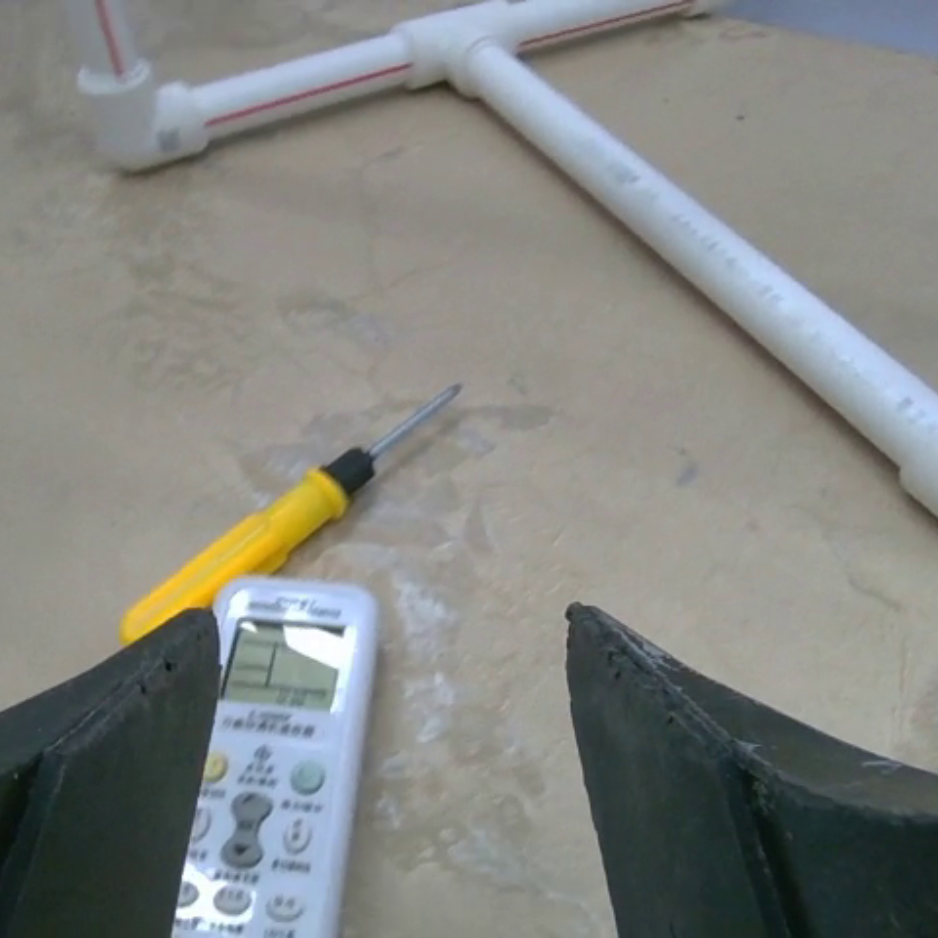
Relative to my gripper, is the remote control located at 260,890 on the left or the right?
left
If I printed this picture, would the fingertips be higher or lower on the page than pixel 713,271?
lower
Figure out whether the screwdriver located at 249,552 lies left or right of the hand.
left
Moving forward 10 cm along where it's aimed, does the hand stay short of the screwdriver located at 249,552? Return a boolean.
false
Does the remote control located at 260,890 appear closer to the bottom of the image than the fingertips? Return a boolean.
true
